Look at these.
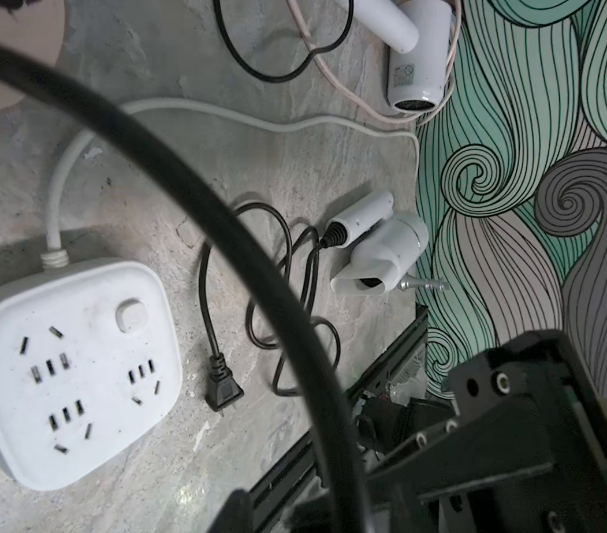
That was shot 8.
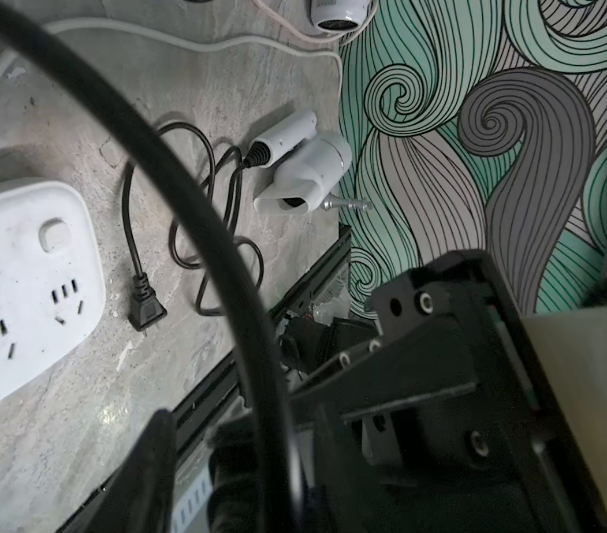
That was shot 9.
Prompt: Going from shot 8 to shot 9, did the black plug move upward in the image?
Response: Yes.

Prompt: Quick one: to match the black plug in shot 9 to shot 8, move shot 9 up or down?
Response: Down.

